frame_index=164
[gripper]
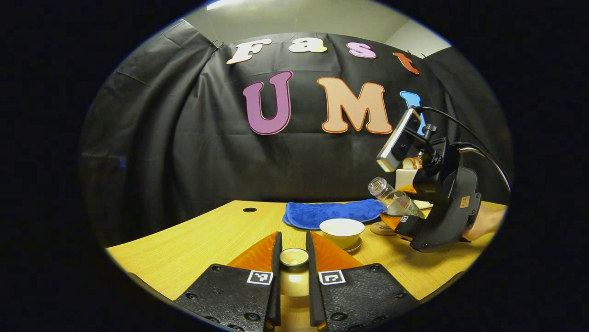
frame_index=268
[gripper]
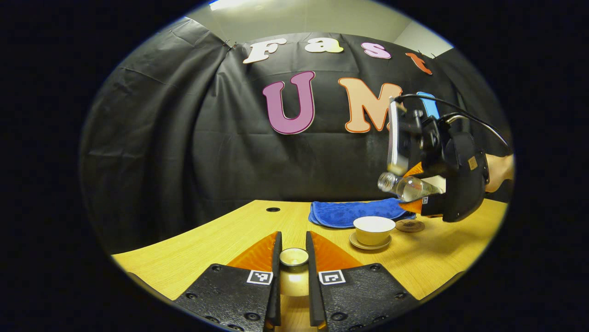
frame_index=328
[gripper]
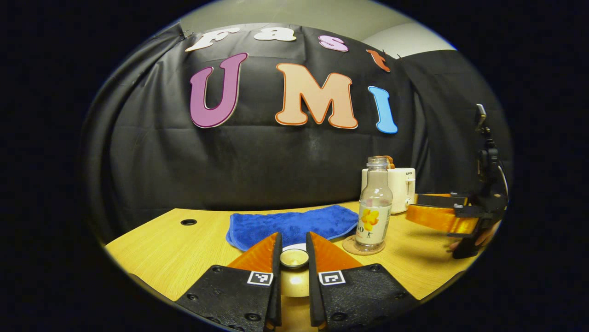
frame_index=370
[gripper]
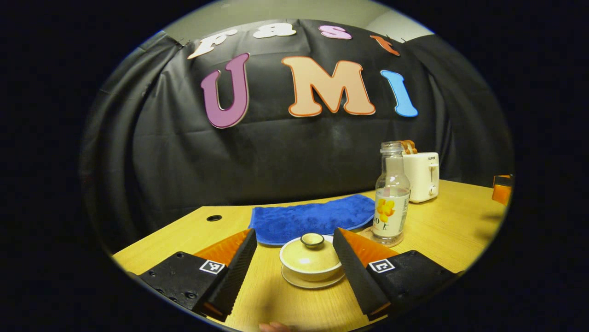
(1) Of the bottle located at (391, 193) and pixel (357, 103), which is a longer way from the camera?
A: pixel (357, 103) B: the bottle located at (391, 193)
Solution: A
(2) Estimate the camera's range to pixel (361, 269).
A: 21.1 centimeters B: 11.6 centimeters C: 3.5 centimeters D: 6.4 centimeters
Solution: D
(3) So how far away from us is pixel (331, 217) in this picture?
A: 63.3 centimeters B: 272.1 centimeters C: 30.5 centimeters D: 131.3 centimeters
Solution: C
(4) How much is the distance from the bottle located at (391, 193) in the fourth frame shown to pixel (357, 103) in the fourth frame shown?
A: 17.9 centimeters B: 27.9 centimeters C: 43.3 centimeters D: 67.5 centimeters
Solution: C
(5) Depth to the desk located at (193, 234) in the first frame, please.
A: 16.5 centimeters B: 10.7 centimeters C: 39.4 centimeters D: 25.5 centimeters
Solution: D
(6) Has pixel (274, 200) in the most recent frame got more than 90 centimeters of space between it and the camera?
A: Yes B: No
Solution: B
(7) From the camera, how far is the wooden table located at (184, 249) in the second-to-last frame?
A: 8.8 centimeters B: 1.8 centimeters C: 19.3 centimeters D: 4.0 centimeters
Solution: C
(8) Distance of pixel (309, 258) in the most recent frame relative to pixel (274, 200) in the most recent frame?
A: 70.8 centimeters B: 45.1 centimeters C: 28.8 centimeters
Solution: B
